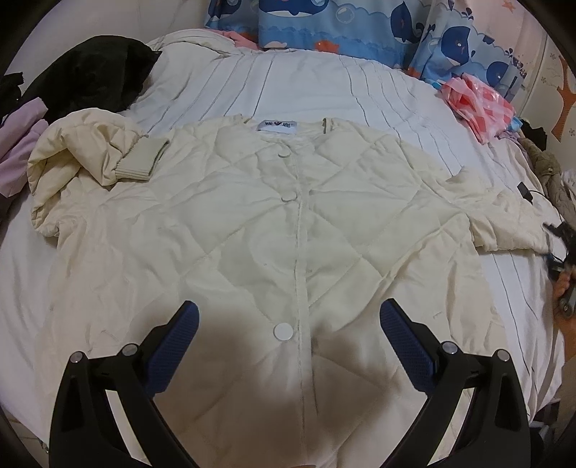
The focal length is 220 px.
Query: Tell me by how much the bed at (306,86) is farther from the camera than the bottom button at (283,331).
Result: 29.6 cm
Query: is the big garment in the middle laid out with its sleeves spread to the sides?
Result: Yes, its sleeves are spread out to either side.
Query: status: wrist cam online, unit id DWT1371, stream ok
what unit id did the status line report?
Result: The unit id is DWT1371.
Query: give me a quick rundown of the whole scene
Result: A cream long-sleeved garment is spread out on a pale surface, with two black gripper fingers reaching in from the bottom. Blue patterned fabric runs along the top, and other crumpled fabrics and items sit around the edges.
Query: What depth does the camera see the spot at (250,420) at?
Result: 11.4 cm
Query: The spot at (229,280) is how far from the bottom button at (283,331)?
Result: 6.0 cm
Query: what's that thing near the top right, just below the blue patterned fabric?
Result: a crumpled pink item
